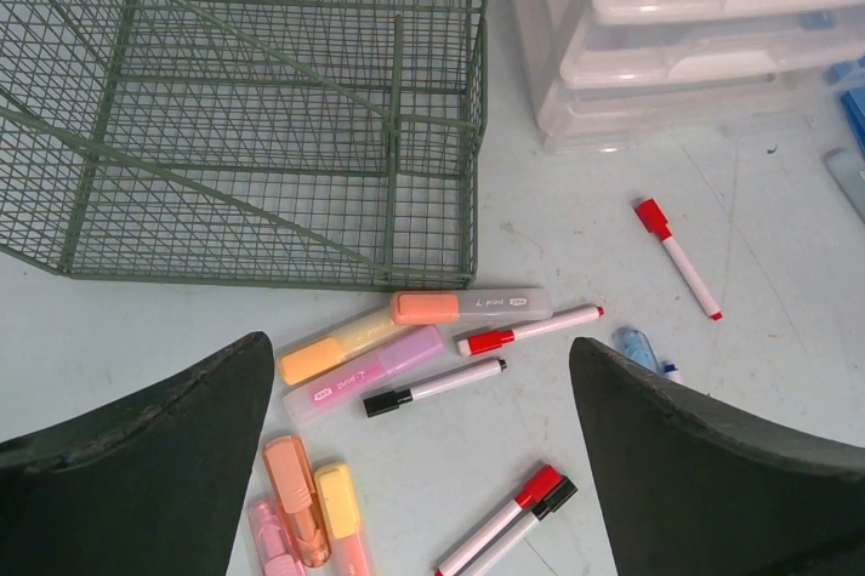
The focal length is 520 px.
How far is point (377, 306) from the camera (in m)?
0.39
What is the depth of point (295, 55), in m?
0.45
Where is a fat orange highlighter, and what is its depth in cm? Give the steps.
Location: (286, 463)
Edges: (280, 508), (317, 496)
Apparent size = sqrt((317 - 280)**2 + (508 - 496)**2) = 39 px
Physical size ~ 2.5 cm
Distance from the camera = focal length * physical size / apparent size = 520 * 2.5 / 39 = 33.3 cm
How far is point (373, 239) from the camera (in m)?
0.40
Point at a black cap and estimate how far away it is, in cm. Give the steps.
Location: (383, 403)
Edges: (365, 409), (410, 394)
Apparent size = sqrt((410 - 365)**2 + (409 - 394)**2) = 47 px
Physical size ~ 3.3 cm
Distance from the camera = focal length * physical size / apparent size = 520 * 3.3 / 47 = 36.5 cm
